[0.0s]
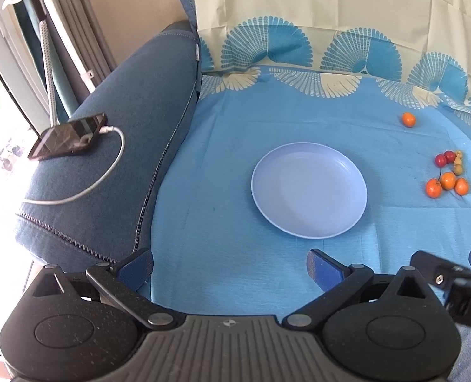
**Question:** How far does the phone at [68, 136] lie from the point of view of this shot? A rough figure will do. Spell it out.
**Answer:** twenty-nine centimetres

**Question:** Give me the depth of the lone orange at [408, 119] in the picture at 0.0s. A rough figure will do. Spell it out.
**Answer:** forty-four centimetres

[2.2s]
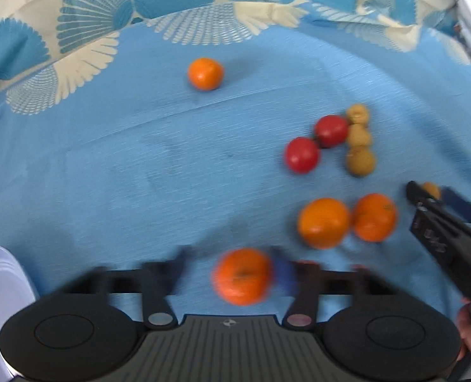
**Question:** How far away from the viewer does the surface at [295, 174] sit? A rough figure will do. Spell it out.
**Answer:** nineteen centimetres

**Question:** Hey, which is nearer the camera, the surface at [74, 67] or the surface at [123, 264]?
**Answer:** the surface at [123, 264]

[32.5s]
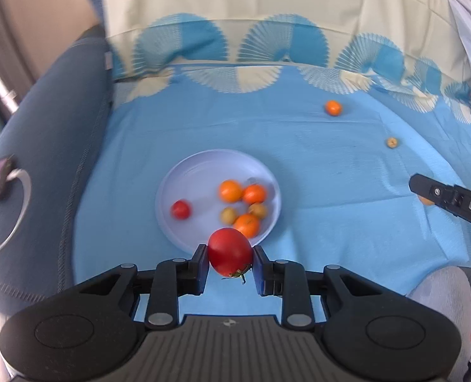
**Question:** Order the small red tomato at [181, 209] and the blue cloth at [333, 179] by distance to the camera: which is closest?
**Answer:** the small red tomato

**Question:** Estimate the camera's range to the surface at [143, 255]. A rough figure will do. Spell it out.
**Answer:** thirty-four centimetres

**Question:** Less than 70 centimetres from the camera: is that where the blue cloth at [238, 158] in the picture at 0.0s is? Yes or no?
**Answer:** yes

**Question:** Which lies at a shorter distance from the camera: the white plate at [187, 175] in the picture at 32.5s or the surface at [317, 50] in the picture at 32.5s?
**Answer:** the white plate at [187, 175] in the picture at 32.5s

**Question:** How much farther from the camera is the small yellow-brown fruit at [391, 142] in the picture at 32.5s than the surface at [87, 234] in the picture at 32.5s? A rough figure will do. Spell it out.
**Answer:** twelve centimetres

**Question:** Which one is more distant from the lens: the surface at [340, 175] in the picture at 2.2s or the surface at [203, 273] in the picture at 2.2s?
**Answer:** the surface at [340, 175] in the picture at 2.2s

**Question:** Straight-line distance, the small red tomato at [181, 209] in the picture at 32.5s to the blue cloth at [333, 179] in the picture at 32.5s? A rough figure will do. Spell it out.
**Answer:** twenty-eight centimetres

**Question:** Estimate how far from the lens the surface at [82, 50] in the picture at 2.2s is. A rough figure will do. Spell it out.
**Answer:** twenty-seven centimetres

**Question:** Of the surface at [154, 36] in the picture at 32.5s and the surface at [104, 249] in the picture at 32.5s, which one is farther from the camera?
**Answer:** the surface at [154, 36] in the picture at 32.5s

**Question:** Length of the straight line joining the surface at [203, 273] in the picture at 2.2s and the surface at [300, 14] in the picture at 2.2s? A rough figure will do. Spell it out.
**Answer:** forty centimetres

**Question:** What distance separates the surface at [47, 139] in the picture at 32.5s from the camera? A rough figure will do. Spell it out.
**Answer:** thirty centimetres

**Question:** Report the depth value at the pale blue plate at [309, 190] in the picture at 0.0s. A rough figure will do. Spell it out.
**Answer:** thirty-nine centimetres

